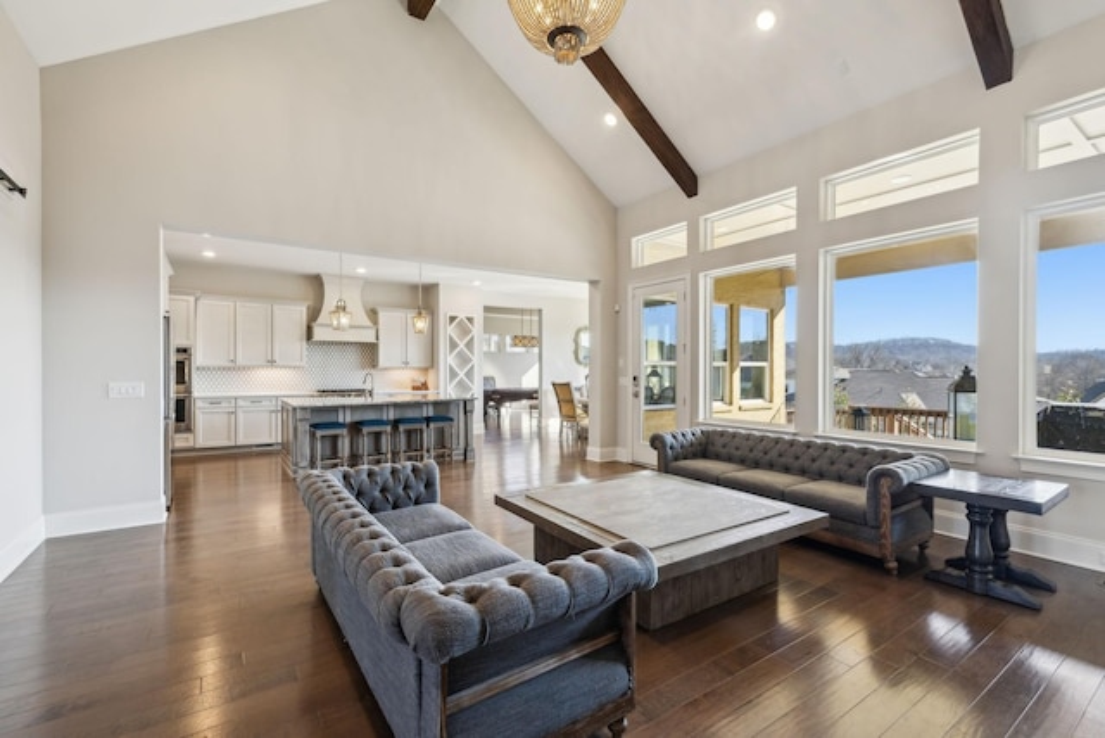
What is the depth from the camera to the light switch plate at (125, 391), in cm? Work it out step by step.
Edge pixels: (107, 390), (144, 389)
Real size across the view ≈ 31.0 cm
Apparent size = √((144 − 107)² + (390 − 389)²) = 37 px
Focal length ≈ 520 px
Distance from the camera = focal length × real size ÷ apparent size = 520 × 31.0 ÷ 37 = 435.7 cm
